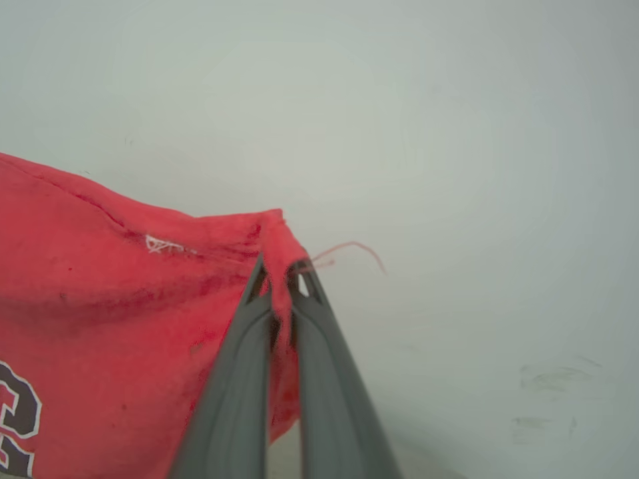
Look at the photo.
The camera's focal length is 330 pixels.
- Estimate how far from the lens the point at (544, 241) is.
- 0.434m
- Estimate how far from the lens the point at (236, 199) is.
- 0.499m
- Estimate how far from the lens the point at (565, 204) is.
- 0.414m
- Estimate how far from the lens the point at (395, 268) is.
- 0.491m
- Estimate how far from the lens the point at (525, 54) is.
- 0.370m
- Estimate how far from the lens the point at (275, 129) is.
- 0.447m
